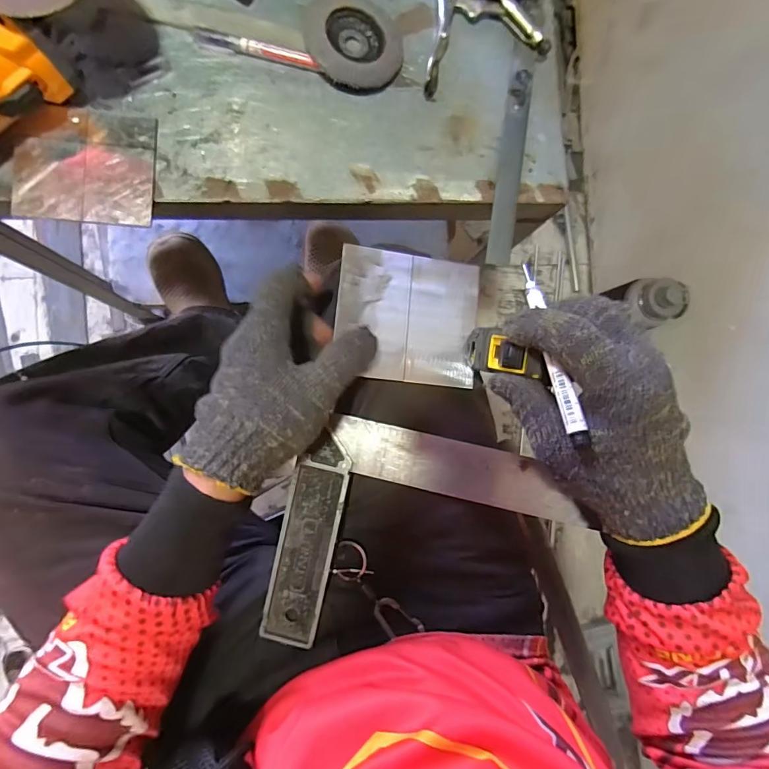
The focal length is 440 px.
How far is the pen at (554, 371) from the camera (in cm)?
27.3
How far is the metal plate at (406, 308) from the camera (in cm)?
34.1
